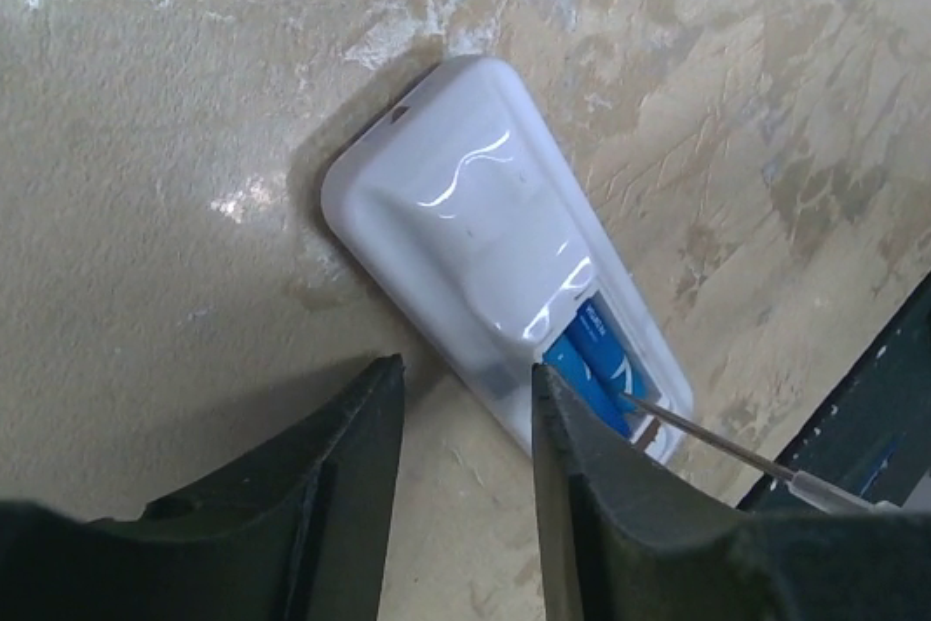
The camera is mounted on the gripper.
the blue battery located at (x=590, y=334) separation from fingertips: 34 millimeters
